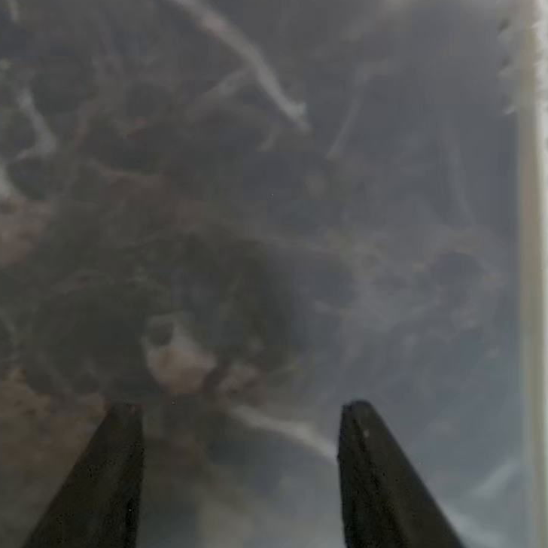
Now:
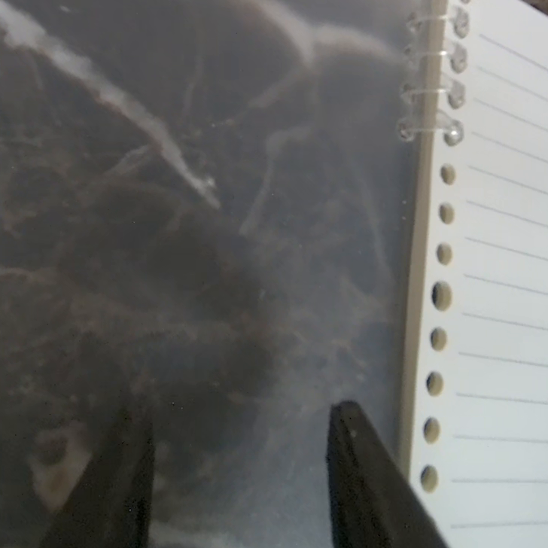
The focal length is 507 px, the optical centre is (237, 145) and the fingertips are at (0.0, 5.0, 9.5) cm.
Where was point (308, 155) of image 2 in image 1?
[393, 88]
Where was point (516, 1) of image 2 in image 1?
out of view
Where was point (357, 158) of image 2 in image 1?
[440, 94]
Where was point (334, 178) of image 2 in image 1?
[418, 112]
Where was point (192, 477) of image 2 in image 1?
[281, 370]
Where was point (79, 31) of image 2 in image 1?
out of view
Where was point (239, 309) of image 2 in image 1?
[325, 226]
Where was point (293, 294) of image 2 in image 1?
[375, 218]
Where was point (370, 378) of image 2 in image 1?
[446, 301]
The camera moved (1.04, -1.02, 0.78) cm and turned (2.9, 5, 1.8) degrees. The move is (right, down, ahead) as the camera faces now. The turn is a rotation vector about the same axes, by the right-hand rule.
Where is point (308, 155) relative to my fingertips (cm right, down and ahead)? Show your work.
In image 1: (393, 88)
Lens distortion: small, but non-square pixels can throw off triangulation
Depth ≈ 12.4 cm
Right of the camera = (x - centre x) * depth / focal length = (308 - 237) * 12.4 / 507 = 1.7 cm
Down from the camera = (y - centre y) * depth / focal length = (155 - 145) * 12.4 / 507 = 0.2 cm
From the fingertips = (right, down, depth) - fingertips = (1.7, 0.2, 12.4) - (0.0, 5.0, 9.5) = (1.7, -4.8, 2.9) cm
Is that point where the fingertips would close? no
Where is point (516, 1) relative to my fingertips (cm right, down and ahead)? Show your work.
In image 1: out of view, so can't triangulate
Depth ≈ 16.3 cm
Right of the camera ≈ 9.0 cm
Down from the camera ≈ -4.3 cm
From the fingertips = (right, down, depth) - fingertips = (9.0, -4.3, 16.3) - (0.0, 5.0, 9.5) = (9.0, -9.3, 6.8) cm
Is that point where the fingertips would close? no
